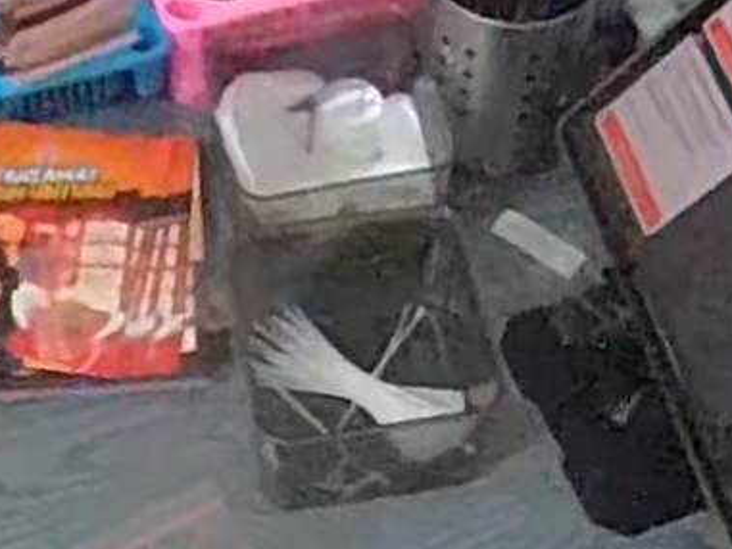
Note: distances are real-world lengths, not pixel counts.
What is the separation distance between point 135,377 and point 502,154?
0.24 meters

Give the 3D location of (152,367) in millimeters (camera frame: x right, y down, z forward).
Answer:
(-106, 46, 667)

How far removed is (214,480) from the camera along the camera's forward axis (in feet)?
2.11

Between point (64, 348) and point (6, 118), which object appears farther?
point (6, 118)

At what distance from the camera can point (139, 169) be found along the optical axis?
0.73 metres

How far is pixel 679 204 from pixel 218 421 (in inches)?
9.60

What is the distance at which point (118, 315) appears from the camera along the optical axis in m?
0.67

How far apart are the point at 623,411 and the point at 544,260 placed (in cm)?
10.7

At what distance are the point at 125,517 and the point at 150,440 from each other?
3.9 cm

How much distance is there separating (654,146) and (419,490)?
199mm

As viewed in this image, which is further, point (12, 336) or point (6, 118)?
point (6, 118)

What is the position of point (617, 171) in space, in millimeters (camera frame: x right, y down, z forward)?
(123, -50, 655)

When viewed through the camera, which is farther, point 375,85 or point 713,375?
point 375,85

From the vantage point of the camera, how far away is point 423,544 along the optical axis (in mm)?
637

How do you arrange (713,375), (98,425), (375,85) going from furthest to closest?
1. (375,85)
2. (98,425)
3. (713,375)

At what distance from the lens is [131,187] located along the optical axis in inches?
28.51

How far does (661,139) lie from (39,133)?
340 millimetres

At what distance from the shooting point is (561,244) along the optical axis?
73.9 cm

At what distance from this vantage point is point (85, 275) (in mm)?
690

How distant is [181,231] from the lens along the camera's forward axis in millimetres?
710

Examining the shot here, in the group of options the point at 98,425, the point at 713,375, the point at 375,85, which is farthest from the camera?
the point at 375,85

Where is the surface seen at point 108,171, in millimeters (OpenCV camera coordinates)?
(-140, -56, 732)

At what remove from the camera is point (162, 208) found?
2.352 feet
